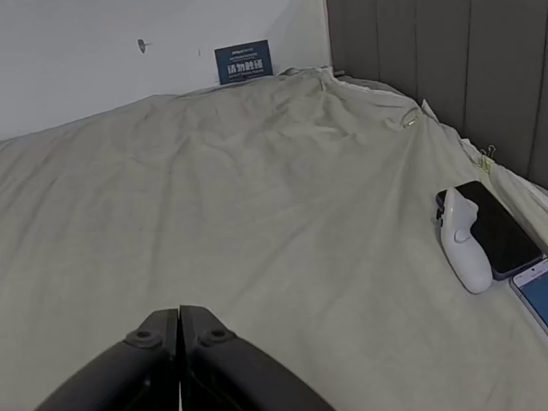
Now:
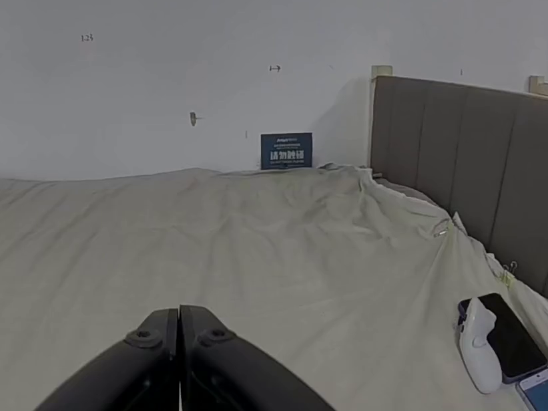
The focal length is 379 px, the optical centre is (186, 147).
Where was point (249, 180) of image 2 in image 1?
[207, 97]
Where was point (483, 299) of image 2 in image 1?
[462, 189]
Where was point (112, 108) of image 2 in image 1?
[58, 51]
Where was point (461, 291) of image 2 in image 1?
[437, 182]
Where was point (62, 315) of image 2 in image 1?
[24, 269]
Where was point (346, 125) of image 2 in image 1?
[300, 27]
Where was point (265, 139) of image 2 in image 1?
[219, 54]
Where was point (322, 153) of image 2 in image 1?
[280, 59]
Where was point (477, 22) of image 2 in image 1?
out of view
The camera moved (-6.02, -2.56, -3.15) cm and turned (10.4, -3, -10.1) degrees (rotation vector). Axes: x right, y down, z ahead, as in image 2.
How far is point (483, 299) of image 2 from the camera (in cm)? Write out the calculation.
Match in image 1: (462, 189)
Lens distortion: too large to triangulate
Estimated depth: about 41.7 cm
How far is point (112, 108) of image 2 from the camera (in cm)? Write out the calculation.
Match in image 1: (58, 51)
Lens distortion: too large to triangulate
Estimated depth: about 122.7 cm
